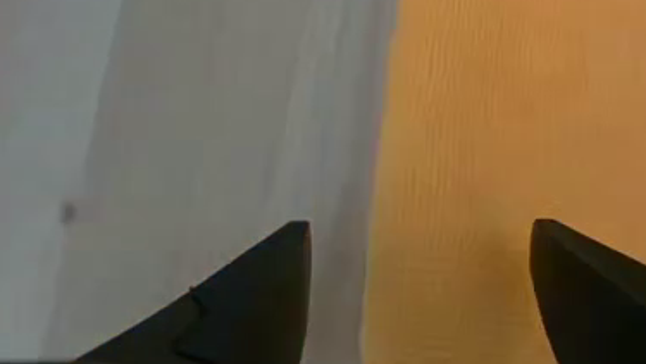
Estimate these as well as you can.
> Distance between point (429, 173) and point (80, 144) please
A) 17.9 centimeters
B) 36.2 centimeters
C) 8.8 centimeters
C
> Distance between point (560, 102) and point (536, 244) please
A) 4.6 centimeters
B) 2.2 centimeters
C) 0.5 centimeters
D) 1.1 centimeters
A
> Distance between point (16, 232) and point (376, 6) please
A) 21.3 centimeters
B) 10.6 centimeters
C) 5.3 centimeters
B
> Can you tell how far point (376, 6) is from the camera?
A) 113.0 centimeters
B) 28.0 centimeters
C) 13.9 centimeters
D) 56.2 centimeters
C
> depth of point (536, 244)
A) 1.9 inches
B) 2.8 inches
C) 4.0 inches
C
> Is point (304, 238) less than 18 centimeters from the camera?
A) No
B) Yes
B
